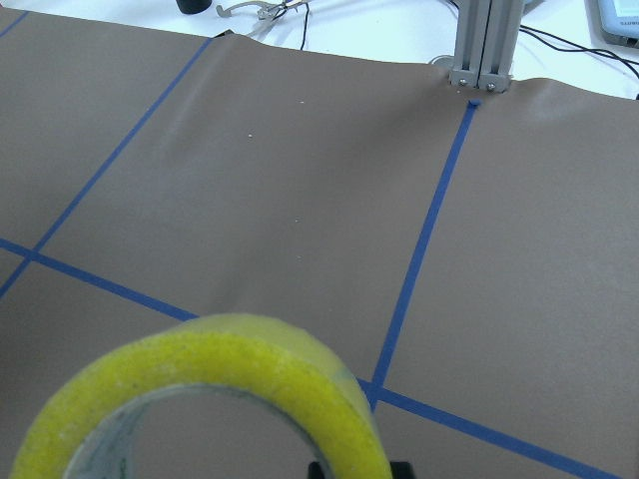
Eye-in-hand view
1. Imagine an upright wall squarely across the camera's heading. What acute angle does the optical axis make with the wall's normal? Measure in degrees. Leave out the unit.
56
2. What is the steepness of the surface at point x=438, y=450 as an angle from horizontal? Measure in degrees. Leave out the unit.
0
